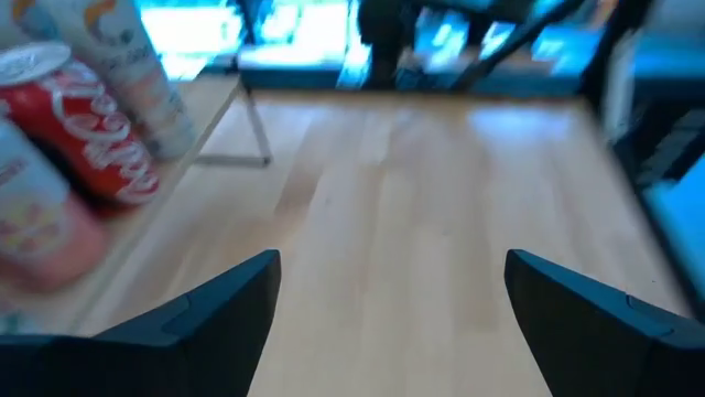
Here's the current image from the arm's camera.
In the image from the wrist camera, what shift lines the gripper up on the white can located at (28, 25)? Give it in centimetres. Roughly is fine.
Left by 24 cm; up by 9 cm

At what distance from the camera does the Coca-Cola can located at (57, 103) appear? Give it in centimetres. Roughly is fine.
22 cm

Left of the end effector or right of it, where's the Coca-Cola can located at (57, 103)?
Left

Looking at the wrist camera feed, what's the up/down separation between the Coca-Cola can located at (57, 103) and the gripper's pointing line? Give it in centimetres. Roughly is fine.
Up by 4 cm

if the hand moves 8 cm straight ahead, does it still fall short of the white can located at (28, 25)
Yes

